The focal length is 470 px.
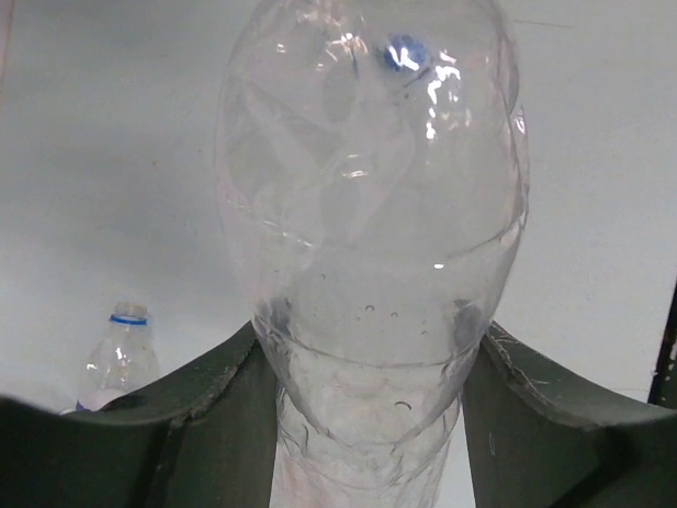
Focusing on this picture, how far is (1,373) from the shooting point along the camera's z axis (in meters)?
0.572

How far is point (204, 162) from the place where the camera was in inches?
17.69

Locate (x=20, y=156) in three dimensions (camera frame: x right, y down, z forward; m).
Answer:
(-0.356, -0.110, 0.565)

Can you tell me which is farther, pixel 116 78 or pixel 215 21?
pixel 116 78

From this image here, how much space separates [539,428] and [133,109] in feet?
1.673

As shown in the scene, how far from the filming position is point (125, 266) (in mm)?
491

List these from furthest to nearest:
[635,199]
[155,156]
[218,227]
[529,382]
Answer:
1. [155,156]
2. [218,227]
3. [635,199]
4. [529,382]

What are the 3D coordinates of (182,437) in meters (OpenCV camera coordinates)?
(-0.020, 0.024, 0.064)

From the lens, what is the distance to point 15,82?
571 mm

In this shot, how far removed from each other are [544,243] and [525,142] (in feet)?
0.241

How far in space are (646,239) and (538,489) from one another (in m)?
0.282

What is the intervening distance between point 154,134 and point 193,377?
0.437m

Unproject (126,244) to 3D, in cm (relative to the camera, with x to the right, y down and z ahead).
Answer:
(-20.9, -1.0, 49.1)

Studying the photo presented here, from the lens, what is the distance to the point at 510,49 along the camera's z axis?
1.081 feet

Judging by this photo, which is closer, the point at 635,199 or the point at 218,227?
the point at 635,199

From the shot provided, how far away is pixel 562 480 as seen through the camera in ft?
0.207

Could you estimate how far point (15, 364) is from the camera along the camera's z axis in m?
0.562

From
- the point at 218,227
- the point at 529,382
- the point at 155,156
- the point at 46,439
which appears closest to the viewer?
the point at 46,439

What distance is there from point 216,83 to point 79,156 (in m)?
0.186

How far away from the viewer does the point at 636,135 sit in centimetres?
29.3

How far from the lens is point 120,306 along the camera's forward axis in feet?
1.501

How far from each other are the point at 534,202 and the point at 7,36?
62.5 cm

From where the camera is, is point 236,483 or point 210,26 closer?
point 236,483
